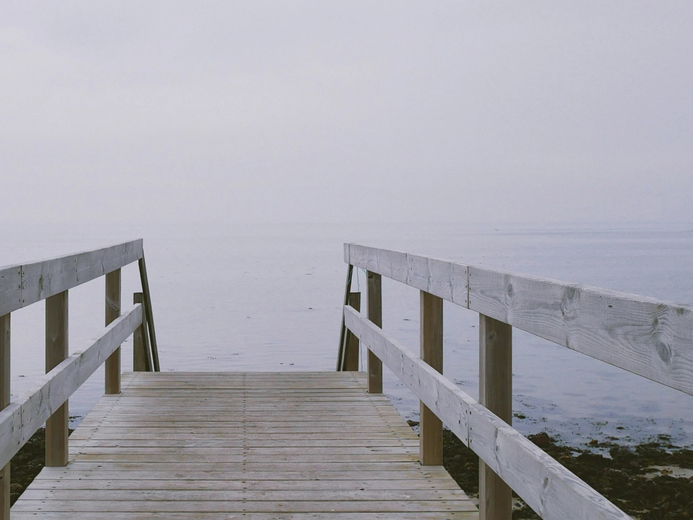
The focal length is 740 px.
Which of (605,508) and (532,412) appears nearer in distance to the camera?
(605,508)

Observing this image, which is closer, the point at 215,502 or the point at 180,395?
the point at 215,502

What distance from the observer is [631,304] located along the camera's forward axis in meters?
1.73

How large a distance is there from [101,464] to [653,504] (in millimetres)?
5887

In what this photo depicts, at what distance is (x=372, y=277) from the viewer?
536 centimetres

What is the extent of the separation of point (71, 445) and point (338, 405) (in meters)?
2.03

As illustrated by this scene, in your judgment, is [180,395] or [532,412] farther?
[532,412]

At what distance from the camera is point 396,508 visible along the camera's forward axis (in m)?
3.41

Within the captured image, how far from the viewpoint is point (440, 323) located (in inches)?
152

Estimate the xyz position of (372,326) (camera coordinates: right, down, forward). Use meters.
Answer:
(0.16, 0.46, 5.10)

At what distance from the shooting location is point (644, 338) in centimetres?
167

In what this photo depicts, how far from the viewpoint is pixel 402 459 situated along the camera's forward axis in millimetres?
4171

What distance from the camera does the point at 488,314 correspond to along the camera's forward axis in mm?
2749

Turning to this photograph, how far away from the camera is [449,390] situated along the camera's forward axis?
3076mm

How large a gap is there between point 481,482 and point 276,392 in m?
3.13

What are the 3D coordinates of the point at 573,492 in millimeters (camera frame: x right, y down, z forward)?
(568, 596, 1988)

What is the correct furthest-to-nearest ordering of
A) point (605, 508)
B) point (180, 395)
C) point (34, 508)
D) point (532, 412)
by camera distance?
point (532, 412) → point (180, 395) → point (34, 508) → point (605, 508)

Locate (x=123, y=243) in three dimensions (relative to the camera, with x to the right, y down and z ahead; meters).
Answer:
(-1.62, -0.11, 5.17)

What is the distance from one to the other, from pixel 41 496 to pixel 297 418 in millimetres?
2051

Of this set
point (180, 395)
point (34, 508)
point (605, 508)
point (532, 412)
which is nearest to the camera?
point (605, 508)

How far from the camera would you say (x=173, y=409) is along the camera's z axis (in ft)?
17.3

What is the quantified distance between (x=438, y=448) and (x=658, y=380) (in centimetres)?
259

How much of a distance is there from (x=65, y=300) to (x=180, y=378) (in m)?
2.91
